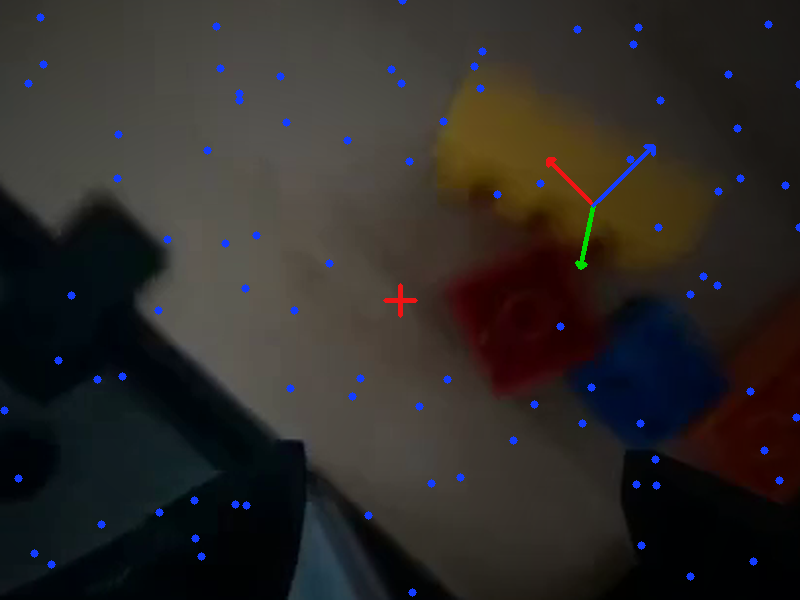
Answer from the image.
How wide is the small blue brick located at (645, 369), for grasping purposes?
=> roughly 35mm
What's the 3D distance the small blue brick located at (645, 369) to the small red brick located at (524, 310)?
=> roughly 35mm
